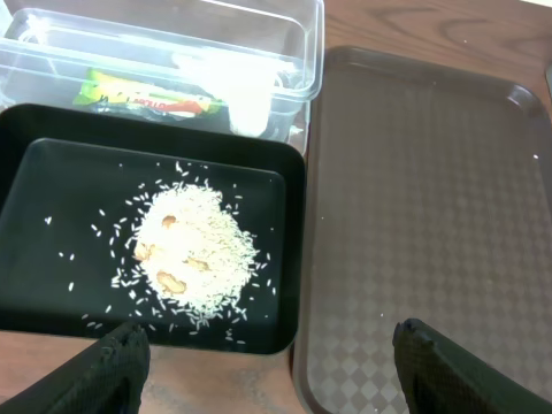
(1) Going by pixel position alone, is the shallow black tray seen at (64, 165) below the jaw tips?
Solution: no
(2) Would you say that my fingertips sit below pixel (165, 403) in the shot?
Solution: no
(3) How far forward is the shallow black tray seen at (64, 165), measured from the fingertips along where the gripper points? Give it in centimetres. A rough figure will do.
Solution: 26
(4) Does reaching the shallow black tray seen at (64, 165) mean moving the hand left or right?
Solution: left
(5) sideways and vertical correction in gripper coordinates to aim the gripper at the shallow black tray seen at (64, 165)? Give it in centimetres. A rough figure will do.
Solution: 19 to the left, then 4 down
